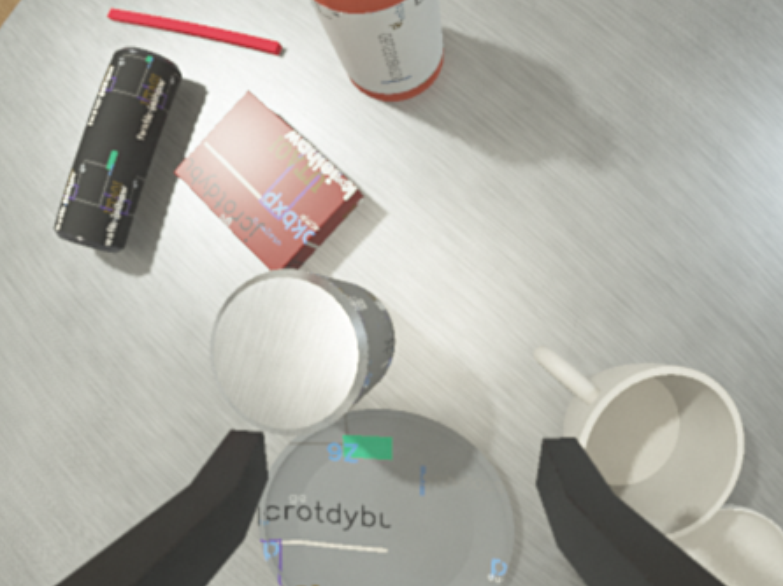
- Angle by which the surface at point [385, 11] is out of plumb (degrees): 0°
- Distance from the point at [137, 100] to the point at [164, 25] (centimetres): 8.5 cm
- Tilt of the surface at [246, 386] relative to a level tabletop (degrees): 0°
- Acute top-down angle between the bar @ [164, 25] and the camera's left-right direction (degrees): 21°
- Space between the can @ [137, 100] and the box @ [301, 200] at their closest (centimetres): 2.7 cm
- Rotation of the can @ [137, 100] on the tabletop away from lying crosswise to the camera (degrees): 73°
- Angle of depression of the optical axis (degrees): 83°
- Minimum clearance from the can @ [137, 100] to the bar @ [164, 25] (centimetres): 3.1 cm
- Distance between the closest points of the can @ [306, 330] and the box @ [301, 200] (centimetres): 1.2 cm
